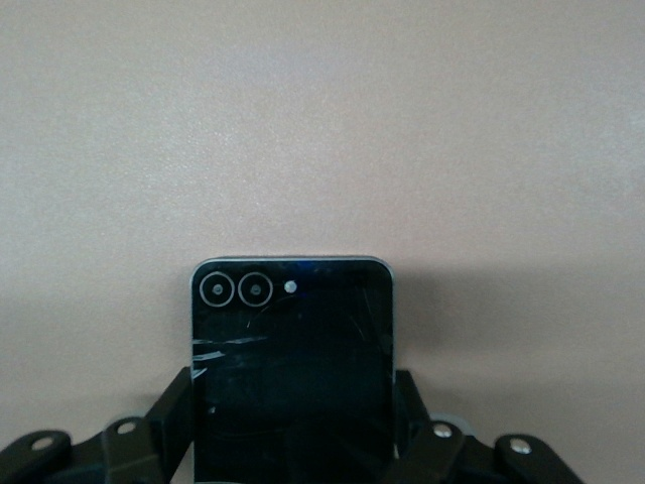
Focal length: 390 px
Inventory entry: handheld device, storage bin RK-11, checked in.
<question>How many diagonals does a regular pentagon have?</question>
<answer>A regular pentagon has five diagonals.</answer>
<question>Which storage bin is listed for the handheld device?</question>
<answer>RK-11</answer>
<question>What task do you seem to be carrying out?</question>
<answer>You seem to be gripping a black phone between your two jaws.</answer>
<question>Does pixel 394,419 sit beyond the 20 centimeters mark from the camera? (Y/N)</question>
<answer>N</answer>
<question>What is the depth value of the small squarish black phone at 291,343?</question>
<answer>14.1 centimeters</answer>
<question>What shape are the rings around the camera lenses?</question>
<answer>Round, like circles</answer>
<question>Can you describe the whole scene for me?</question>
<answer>A black phone with two camera lenses and a small flash on its back is held between two black gripper jaws. Behind it is a plain beige surface with a soft shadow to the right of the phone. Some light streaks or scratches show on the phone's glossy back.</answer>
